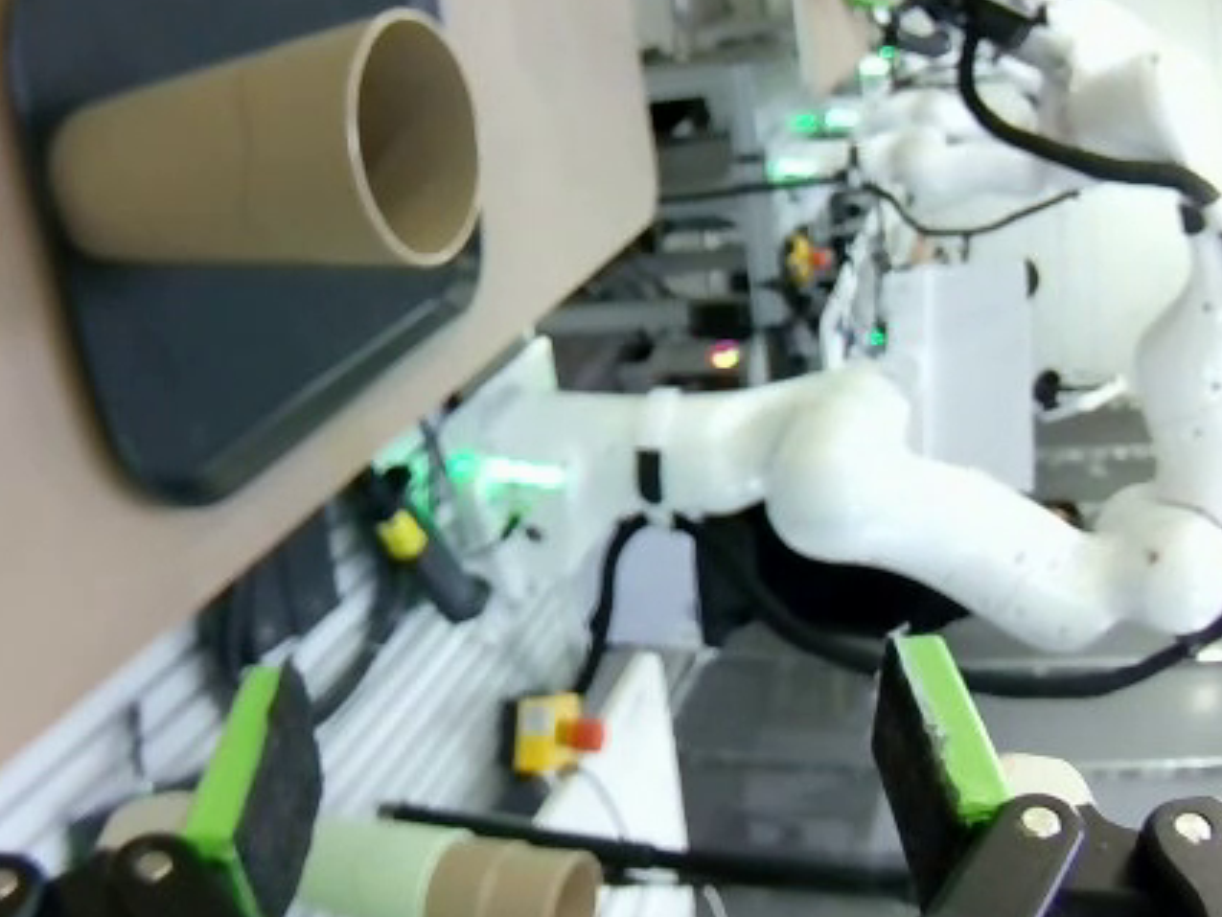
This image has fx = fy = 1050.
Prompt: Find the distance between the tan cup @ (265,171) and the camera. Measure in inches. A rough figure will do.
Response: 13 in

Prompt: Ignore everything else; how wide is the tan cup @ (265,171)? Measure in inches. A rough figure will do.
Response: 3 in

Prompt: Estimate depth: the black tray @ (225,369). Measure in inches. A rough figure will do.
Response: 19 in

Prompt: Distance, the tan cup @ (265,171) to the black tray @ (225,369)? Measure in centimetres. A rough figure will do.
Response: 18 cm

